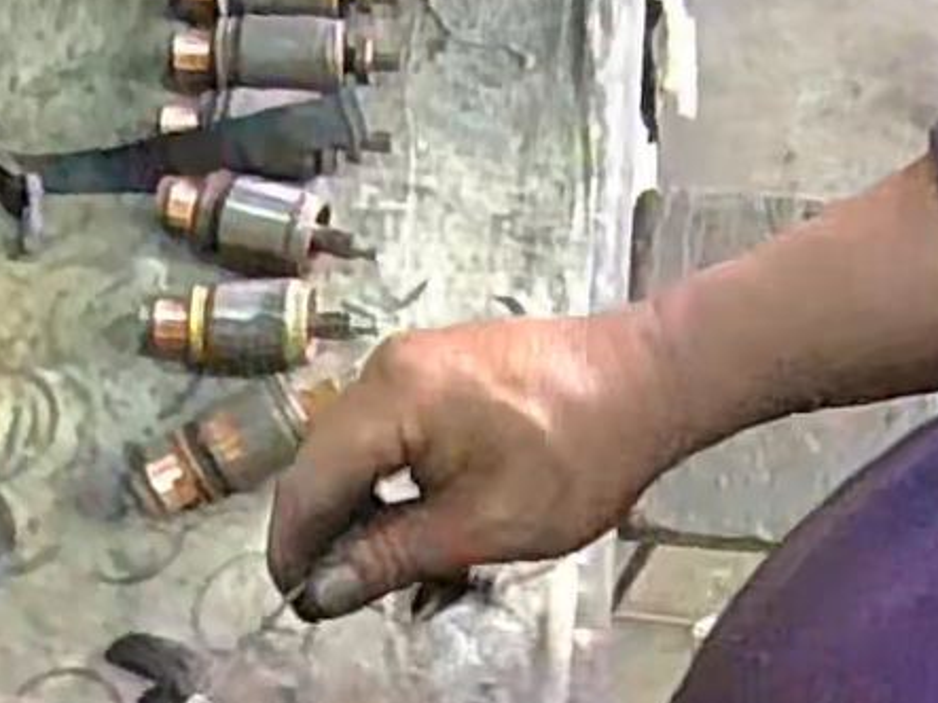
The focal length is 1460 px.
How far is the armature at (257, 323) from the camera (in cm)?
87.5
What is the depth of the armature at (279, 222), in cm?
90.2
